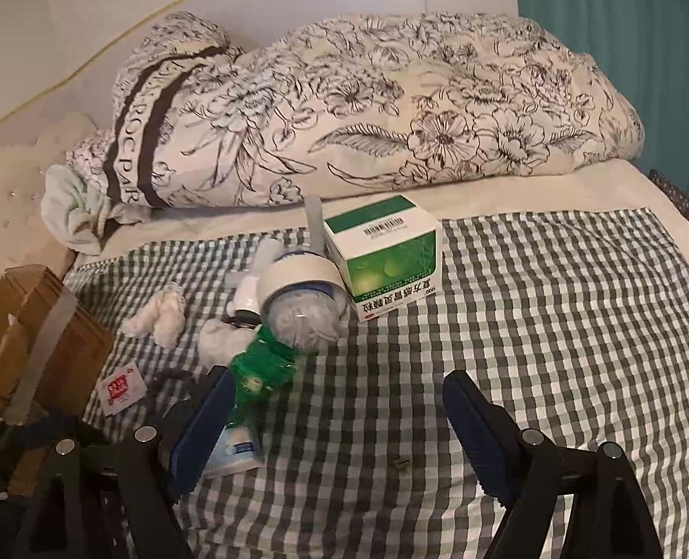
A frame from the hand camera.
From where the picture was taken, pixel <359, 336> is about 11 in away.
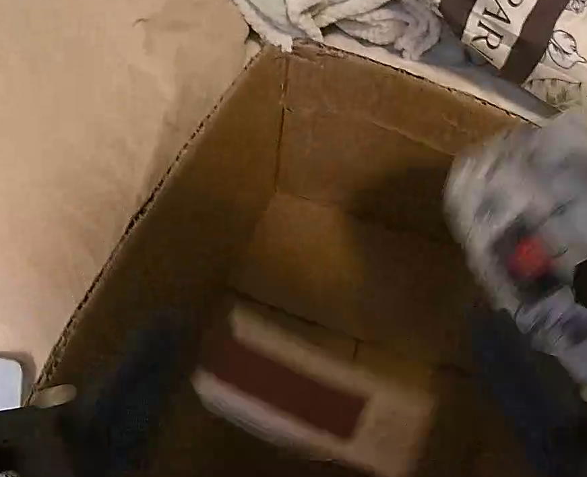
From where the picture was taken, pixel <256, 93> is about 9 in away.
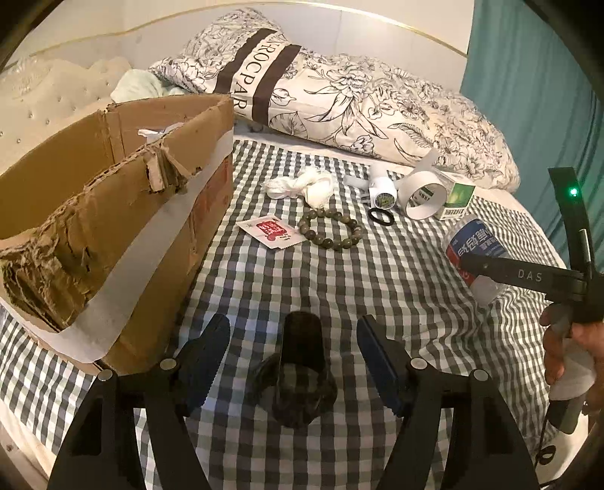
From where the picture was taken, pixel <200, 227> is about 8 in away.
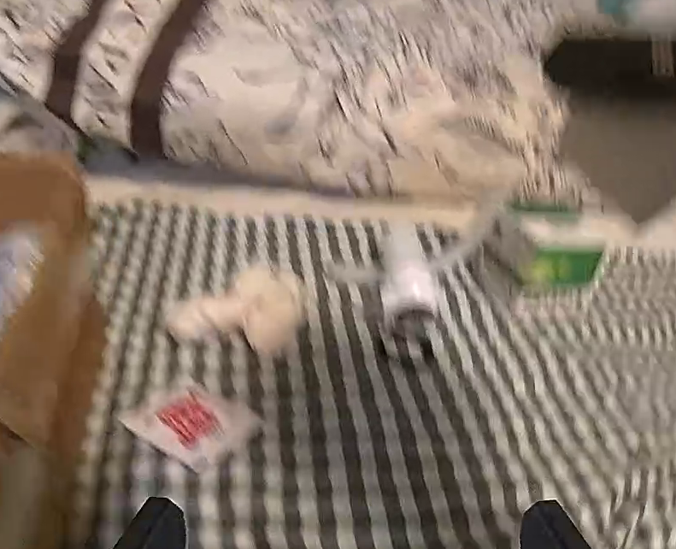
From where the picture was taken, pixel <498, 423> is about 13 in away.
